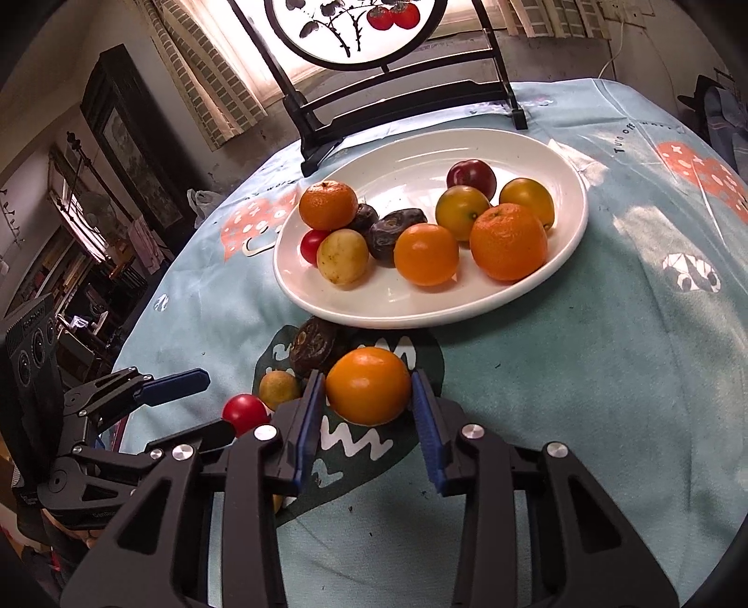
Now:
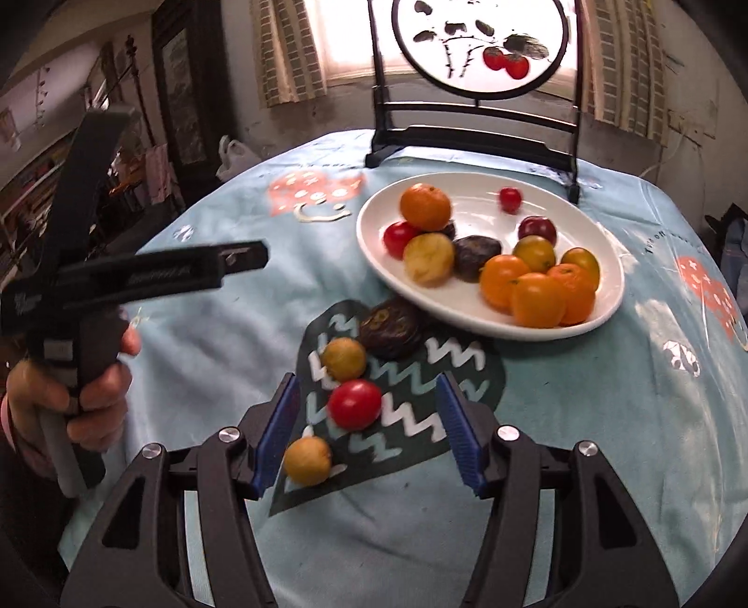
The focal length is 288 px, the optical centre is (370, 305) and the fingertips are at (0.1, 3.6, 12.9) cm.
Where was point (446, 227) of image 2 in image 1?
[356, 216]
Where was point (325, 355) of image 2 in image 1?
[259, 392]
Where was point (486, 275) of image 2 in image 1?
[398, 256]
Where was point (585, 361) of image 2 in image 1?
[555, 317]
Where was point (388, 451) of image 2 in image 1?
[330, 475]
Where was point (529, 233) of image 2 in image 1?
[453, 185]
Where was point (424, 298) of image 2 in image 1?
[323, 312]
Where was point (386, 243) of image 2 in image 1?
[305, 256]
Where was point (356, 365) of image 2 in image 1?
[283, 397]
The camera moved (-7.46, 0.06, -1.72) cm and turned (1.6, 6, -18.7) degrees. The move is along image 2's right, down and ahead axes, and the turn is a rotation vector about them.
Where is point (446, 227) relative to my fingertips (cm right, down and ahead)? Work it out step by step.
Same point in image 1: (356, 216)
Lens distortion: small
Corrected for the turn = (356, 216) rotated by (-1.6, -6, 18.7) degrees = (354, 220)
Disparity in x = 354 - 446 = -92 px
Pixels from centre = 354 - 370 = -16 px
Depth = (focal length * move right - pixels from centre * move ahead) / disparity = (288 * (-7.46) - (-16) * (-1.72)) / (-92) = (-2148.48 - 27.52) / (-92) = -2176 / (-92) = 23.7 cm
Right of the camera: about 6.6 cm
Down from the camera: about -6.7 cm
Offset = (right, down, depth) - fingertips = (6.6, -6.7, 23.7) - (0.1, 3.6, 12.9) = (6.5, -10.3, 10.8) cm
Would closing now pinch that exact spot? no
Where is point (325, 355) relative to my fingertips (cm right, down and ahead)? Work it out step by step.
Same point in image 1: (259, 392)
Lens distortion: too large to triangulate
Depth by eye: about 17.7 cm
Right of the camera = (x - centre x) * depth / focal length = (325 - 370) * 17.7 / 288 = -2.8 cm
Down from the camera = (y - centre y) * depth / focal length = (355 - 305) * 17.7 / 288 = 3.1 cm
Offset = (right, down, depth) - fingertips = (-2.8, 3.1, 17.7) - (0.1, 3.6, 12.9) = (-2.9, -0.5, 4.8) cm
Would closing now pinch that exact spot? no
